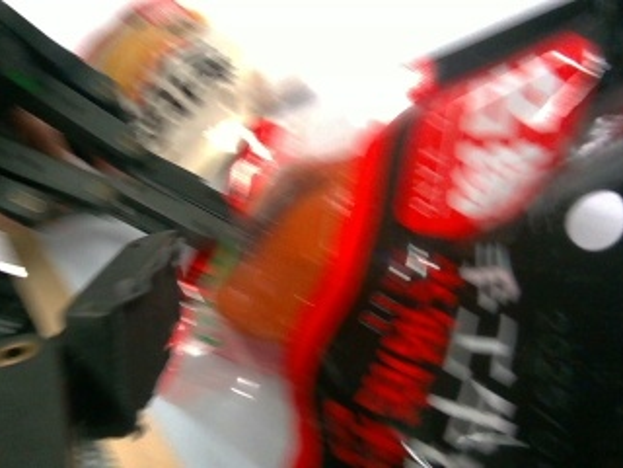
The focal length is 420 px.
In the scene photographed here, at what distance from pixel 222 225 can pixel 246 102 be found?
66 millimetres

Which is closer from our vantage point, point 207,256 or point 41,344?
point 41,344

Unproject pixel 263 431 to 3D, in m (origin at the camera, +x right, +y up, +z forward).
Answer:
(-0.015, -0.063, 0.135)

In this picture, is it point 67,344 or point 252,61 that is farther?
point 252,61

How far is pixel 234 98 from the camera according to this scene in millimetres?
188

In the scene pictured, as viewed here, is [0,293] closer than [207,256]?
No

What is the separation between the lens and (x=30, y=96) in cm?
13.7

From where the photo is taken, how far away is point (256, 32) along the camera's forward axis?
0.720 ft

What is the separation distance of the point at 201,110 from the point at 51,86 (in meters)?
0.064

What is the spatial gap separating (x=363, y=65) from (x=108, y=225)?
141 millimetres

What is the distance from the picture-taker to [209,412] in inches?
5.68

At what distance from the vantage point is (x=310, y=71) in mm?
187

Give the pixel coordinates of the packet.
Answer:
(417, 293)

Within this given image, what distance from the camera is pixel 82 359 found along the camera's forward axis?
0.059 metres

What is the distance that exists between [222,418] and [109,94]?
12.1 cm

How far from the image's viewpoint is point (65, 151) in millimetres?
158

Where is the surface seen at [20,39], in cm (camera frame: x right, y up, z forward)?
(-10.1, 6.7, 13.9)

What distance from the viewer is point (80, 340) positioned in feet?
0.192
